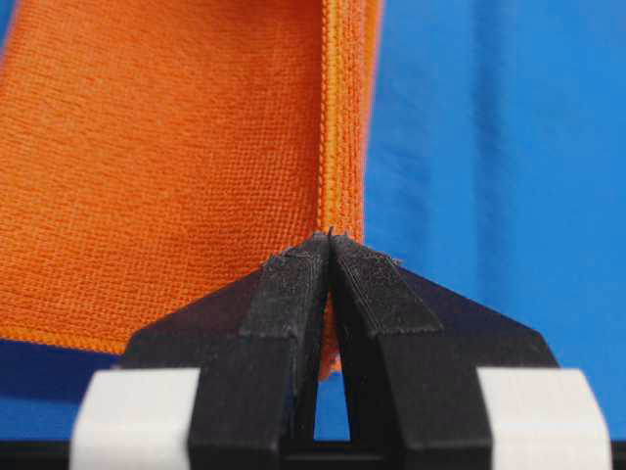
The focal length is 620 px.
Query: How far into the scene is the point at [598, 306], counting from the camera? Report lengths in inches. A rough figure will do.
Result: 9 inches
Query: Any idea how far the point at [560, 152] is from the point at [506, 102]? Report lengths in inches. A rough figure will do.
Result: 1 inch
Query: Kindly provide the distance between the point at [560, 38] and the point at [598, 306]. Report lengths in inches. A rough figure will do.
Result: 4 inches
